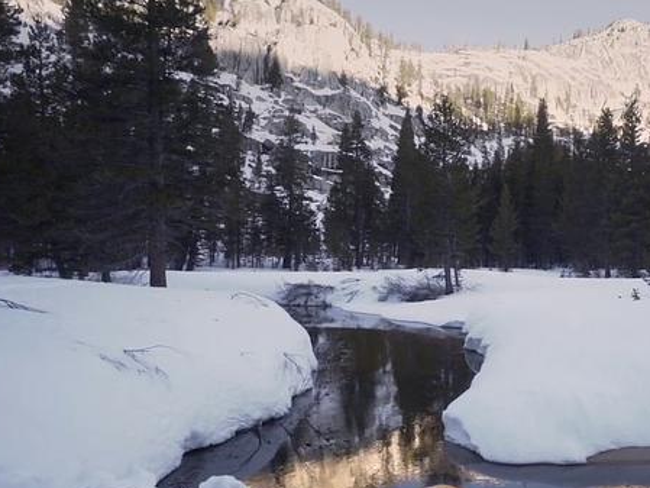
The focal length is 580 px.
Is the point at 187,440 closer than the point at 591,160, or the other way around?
the point at 187,440

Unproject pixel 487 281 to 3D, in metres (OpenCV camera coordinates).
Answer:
(11.35, 2.56, 38.02)

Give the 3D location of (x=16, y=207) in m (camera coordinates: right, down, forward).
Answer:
(-9.01, -0.96, 21.05)

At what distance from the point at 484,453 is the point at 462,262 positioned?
1534 inches

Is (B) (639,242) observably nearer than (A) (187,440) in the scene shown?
No

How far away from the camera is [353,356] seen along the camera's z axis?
22.6 metres

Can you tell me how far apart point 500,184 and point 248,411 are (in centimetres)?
4596

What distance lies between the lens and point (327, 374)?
19401 millimetres

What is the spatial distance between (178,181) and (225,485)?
14930 mm

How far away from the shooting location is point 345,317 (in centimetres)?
3566

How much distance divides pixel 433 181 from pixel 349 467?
32.6 metres

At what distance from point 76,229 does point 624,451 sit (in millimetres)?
17562

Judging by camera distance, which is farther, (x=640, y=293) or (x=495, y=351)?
(x=640, y=293)

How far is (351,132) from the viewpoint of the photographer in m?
55.8

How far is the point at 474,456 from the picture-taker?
10.5 m

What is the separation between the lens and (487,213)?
2112 inches

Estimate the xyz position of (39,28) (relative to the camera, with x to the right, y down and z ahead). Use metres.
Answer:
(-10.98, -8.70, 28.46)

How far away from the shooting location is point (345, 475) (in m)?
10.1

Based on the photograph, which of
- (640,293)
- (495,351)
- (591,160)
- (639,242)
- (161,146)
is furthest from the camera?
(591,160)

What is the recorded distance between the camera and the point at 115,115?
19.7 metres

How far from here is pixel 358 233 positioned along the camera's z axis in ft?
173

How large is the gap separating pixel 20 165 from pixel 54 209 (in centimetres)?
268

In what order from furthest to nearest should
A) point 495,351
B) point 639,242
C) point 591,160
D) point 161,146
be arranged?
point 591,160 → point 639,242 → point 161,146 → point 495,351
